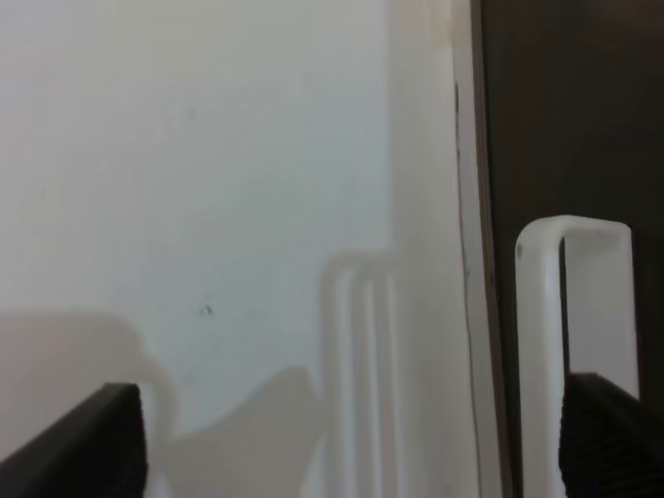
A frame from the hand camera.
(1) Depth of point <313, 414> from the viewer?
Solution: around 0.189 meters
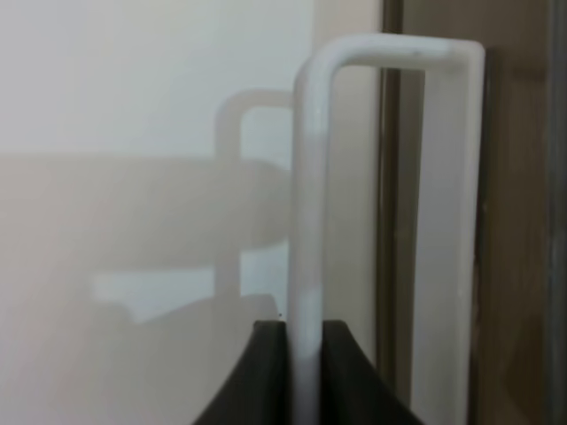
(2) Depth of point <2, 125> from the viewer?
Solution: around 0.147 meters
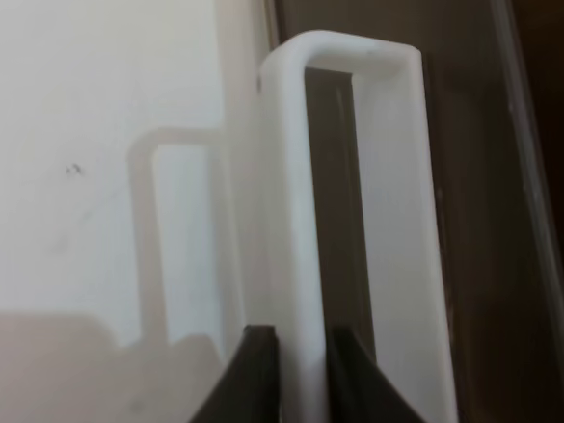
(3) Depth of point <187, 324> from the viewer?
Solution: around 0.163 meters
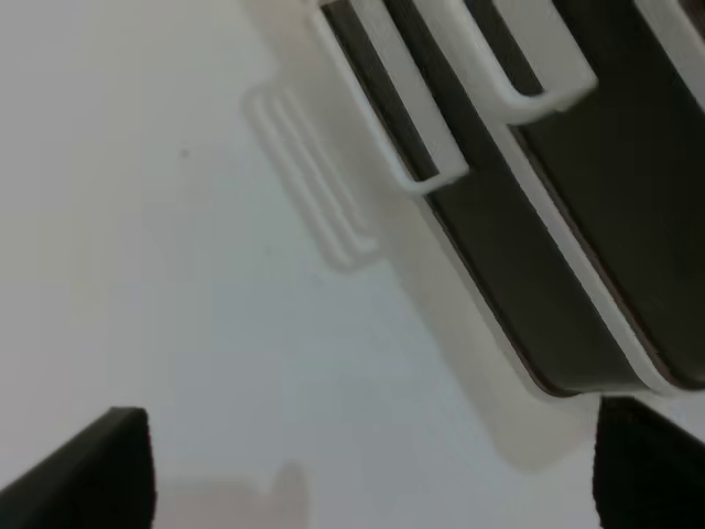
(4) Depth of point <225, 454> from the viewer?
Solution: around 0.307 meters
